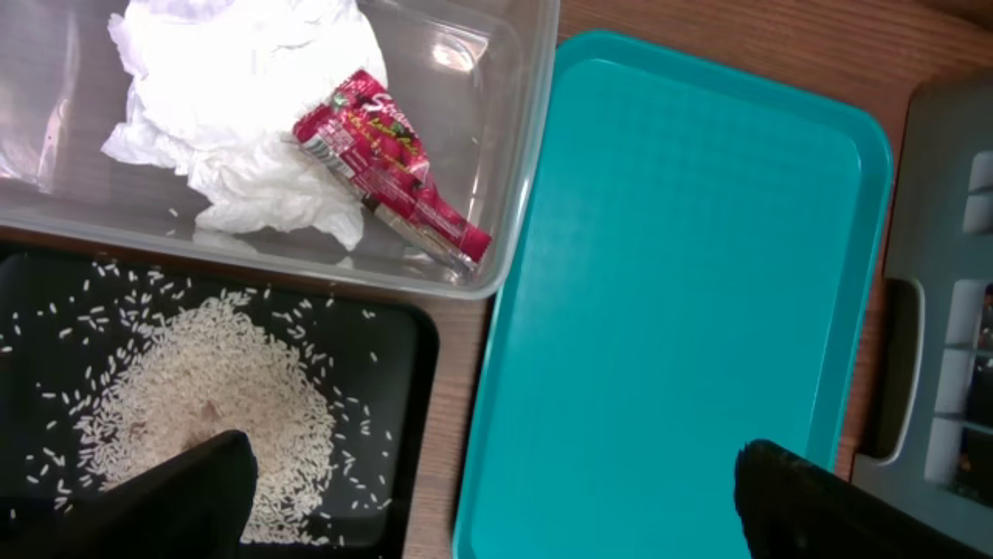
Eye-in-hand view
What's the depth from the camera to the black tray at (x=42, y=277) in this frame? 11.7 inches
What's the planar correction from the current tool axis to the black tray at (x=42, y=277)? Left: 10.6 inches, down: 2.2 inches
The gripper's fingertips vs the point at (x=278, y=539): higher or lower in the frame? Higher
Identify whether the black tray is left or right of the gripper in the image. Left
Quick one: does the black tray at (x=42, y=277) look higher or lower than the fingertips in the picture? Higher
